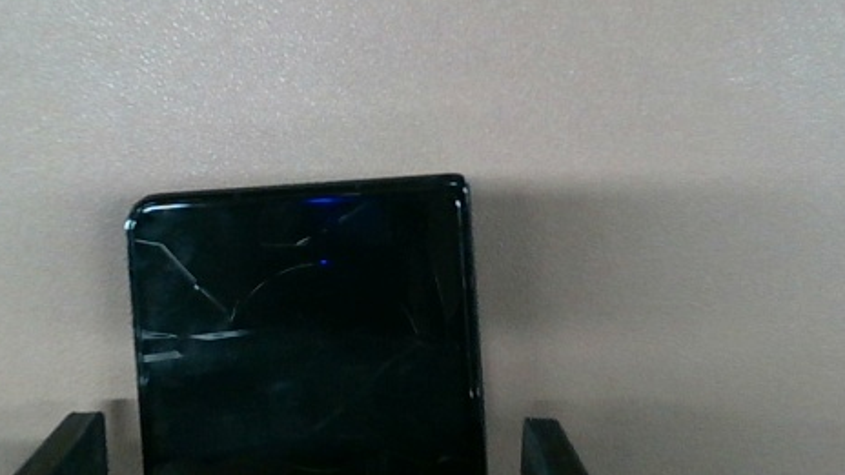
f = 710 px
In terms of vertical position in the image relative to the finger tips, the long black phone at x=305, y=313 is further up.
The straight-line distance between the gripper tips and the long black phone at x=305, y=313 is 0.042 meters.
